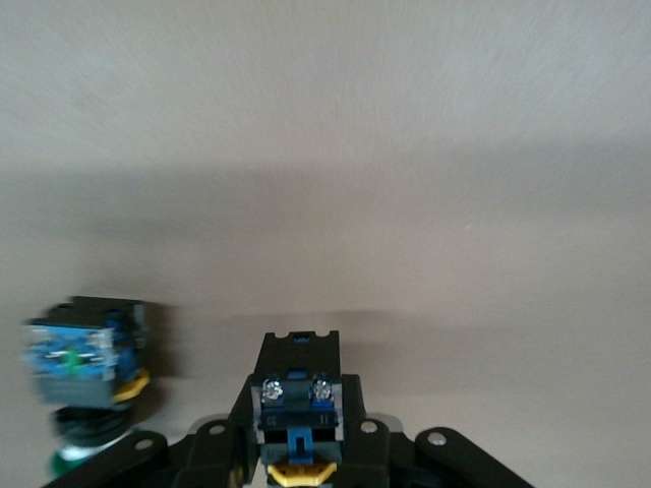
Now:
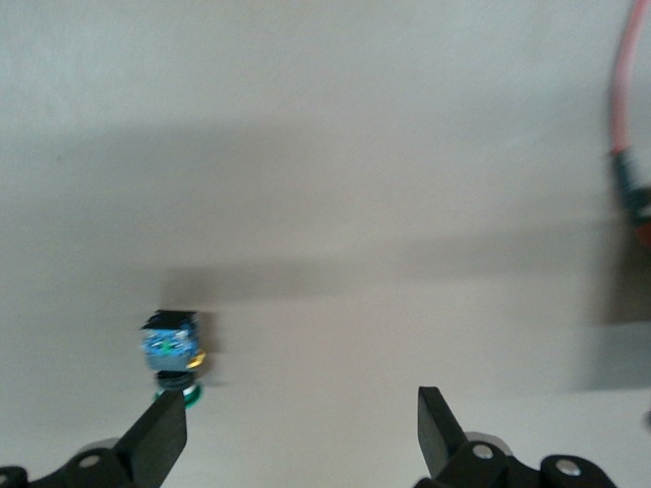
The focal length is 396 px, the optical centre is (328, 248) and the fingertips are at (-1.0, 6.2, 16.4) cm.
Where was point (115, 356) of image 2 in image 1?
out of view
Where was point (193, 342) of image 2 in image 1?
[127, 354]
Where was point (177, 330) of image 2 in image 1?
[94, 330]
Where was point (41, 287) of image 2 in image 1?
out of view
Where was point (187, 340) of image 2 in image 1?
[112, 350]
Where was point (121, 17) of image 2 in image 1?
out of view
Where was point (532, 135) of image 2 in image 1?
out of view
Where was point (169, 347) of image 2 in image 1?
[78, 361]
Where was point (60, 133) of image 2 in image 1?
out of view
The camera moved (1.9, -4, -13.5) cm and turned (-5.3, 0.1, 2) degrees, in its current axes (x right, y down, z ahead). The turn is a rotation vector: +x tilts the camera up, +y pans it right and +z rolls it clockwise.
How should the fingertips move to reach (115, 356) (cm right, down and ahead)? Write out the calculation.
Match in image 1: out of view, so can't triangulate
Depth ≈ 33.9 cm
Right of the camera ≈ -18.5 cm
Down from the camera ≈ 9.4 cm
Offset = (right, down, depth) - fingertips = (-18.5, 9.4, 33.9) - (-1.0, 6.2, 16.4) = (-17.5, 3.2, 17.5) cm
Between the fingers? no
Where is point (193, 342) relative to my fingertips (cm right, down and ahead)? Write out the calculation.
Match in image 1: (127, 354)
Lens distortion: small
Corrected for the turn = (127, 354) rotated by (5.3, -0.1, -2) degrees = (133, 322)
Shift in x = 133 - 193 = -60 px
Pixels from centre = 133 - 328 = -195 px
Depth = (focal length × move right - pixels from centre × move ahead) / shift = (396 × 1.9 - (-195) × (-13.5)) / (-60) = (752.4 - 2632.5) / (-60) = -1880.1 / (-60) = 31.3 cm
Right of the camera = (x - centre x) × depth / focal length = (193 - 328) × 31.3 / 396 = -10.7 cm
Down from the camera = (y - centre y) × depth / focal length = (342 - 248) × 31.3 / 396 = 7.4 cm
Offset = (right, down, depth) - fingertips = (-10.7, 7.4, 31.3) - (-1.0, 6.2, 16.4) = (-9.7, 1.2, 14.9) cm
Between the fingers? no
